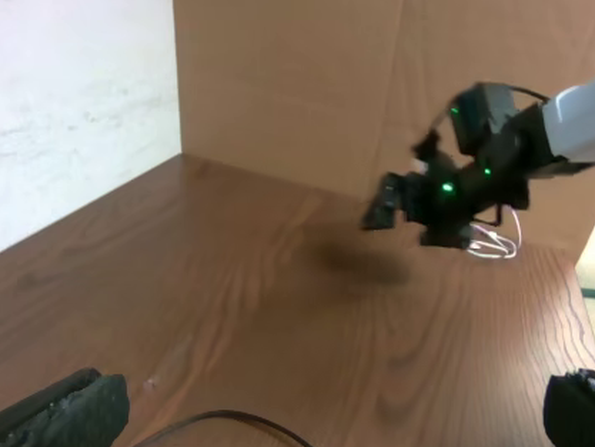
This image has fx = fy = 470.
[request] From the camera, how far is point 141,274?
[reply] about 646 millimeters
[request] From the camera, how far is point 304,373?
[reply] about 517 millimeters
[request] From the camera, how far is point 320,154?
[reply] about 905 millimeters
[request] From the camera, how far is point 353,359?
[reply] about 542 millimeters
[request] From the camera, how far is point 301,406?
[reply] about 478 millimeters
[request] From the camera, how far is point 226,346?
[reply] about 544 millimeters
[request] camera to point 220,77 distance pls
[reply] about 903 millimeters
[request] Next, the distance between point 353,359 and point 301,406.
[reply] about 94 millimeters
